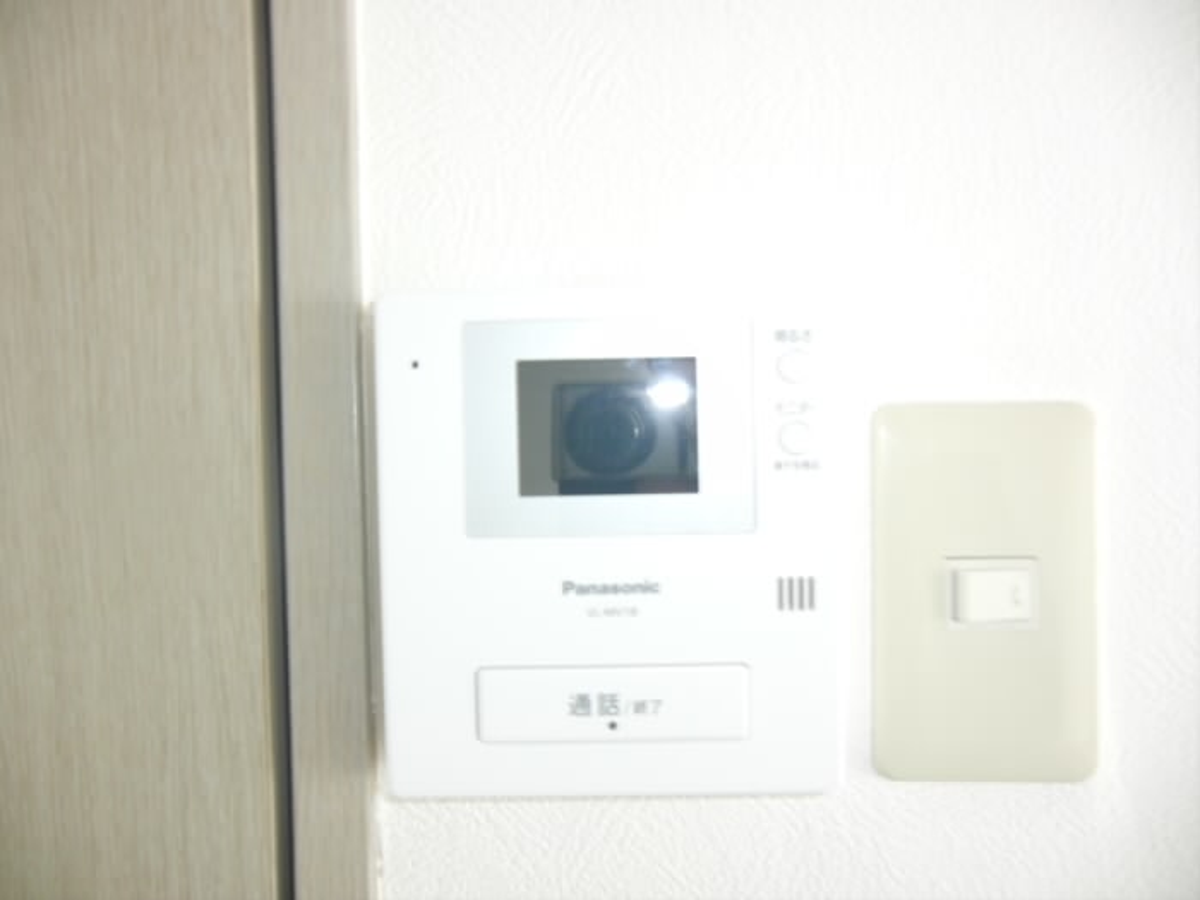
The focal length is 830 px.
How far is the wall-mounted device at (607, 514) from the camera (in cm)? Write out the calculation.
Endpoints: (610, 292), (610, 796)
Real size ≈ 15.1 cm
Size in the image = 796 − 292 = 504 px
Depth = focal length × real size ÷ size in the image = 830 × 15.1 ÷ 504 = 24.9 cm
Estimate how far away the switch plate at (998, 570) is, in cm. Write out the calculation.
Endpoints: (986, 402), (984, 782)
Real size ≈ 11.8 cm
Size in the image = √((986 − 984)² + (782 − 402)²) = 380 px
Depth = focal length × real size ÷ size in the image = 830 × 11.8 ÷ 380 = 25.8 cm
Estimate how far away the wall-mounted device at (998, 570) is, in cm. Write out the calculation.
Endpoints: (981, 402), (986, 781)
Real size ≈ 11.7 cm
Size in the image = √((986 − 981)² + (781 − 402)²) = 379 px
Depth = focal length × real size ÷ size in the image = 830 × 11.7 ÷ 379 = 25.6 cm
